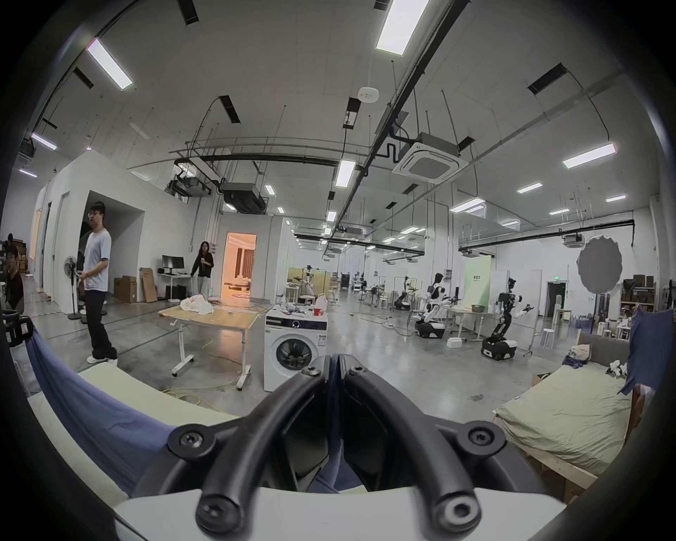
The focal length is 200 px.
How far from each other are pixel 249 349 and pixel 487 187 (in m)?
9.345

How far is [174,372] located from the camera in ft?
4.845

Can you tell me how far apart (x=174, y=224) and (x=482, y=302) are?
346.99 inches

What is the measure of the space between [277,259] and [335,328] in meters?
3.243

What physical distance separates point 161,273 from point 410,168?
259.30 inches

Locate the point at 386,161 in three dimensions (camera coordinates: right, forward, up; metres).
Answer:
(1.652, 6.082, 3.767)

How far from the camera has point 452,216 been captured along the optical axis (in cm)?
661.3

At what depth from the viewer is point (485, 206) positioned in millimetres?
7293

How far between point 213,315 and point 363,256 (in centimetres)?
746.9

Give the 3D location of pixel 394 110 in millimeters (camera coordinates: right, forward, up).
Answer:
(792, 2168, 2274)

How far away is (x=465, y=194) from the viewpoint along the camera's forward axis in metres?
7.110

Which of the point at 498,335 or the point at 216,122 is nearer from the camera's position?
the point at 498,335

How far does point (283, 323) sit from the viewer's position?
176.9 cm

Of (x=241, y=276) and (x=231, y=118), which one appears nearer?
(x=231, y=118)

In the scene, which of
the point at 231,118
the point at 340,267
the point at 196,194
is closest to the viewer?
the point at 231,118

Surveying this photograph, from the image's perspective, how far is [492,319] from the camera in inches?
147.42

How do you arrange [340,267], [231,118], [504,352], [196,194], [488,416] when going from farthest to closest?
[340,267] > [196,194] > [231,118] > [504,352] > [488,416]

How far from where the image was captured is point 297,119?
4352mm

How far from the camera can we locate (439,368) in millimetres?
2606

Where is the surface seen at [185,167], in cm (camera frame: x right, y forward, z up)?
(-458.1, 431.1, 311.6)

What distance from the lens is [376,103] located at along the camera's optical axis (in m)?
3.611

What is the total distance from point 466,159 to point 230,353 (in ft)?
25.358

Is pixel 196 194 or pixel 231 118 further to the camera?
pixel 196 194
